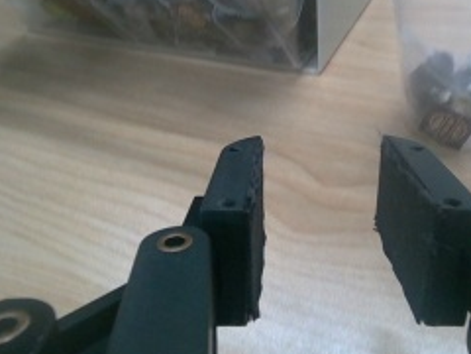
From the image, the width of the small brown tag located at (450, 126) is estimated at 20 millimetres.
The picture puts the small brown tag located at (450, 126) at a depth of 179 millimetres.
